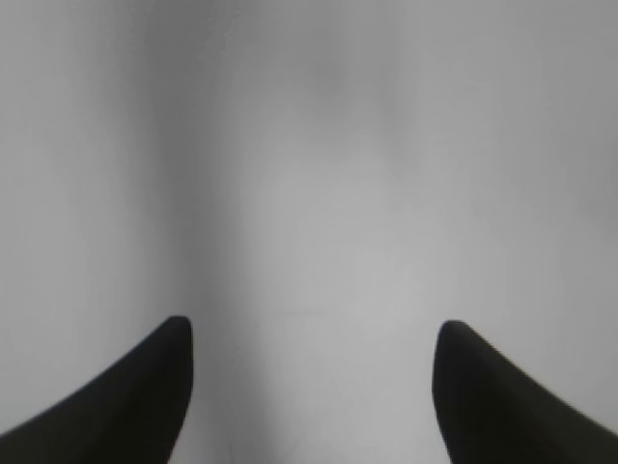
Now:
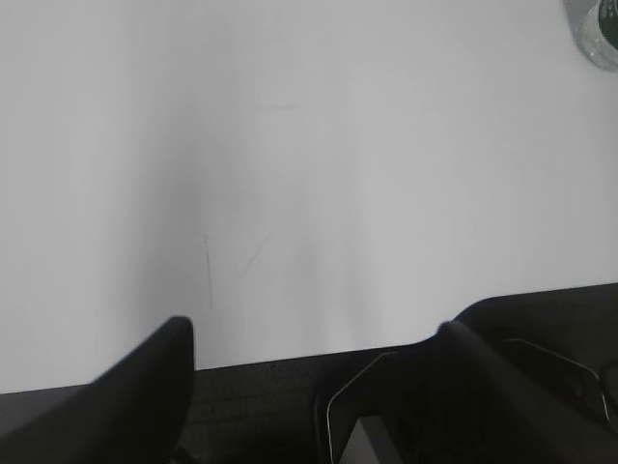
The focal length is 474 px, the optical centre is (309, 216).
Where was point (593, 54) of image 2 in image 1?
out of view
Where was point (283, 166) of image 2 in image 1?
[306, 373]
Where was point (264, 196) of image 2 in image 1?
[286, 403]
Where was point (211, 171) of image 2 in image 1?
[230, 377]
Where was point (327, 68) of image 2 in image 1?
[356, 262]
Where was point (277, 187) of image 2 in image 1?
[300, 394]
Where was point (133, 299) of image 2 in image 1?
out of view
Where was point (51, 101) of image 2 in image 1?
[49, 302]
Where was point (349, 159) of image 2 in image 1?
[377, 367]
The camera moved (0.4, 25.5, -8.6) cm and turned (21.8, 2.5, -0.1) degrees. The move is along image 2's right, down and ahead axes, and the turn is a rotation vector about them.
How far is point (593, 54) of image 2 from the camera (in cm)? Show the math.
Same point in image 1: out of view, so can't triangulate
Depth: about 35.8 cm
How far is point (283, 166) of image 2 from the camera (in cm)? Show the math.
Same point in image 1: (306, 373)
Lens distortion: small
Corrected for the turn = (306, 373) rotated by (-21.8, -2.5, 0.1) degrees = (281, 616)
Shift in y = 616 - 166 = 450 px
Pixels from centre = 616 - 216 = 400 px
Depth = (focal length * move down - pixels from centre * move ahead) / shift = (474 * 25.5 - 400 * (-8.6)) / 450 = (12087 - (-3440)) / 450 = 15527 / 450 = 34.5 cm
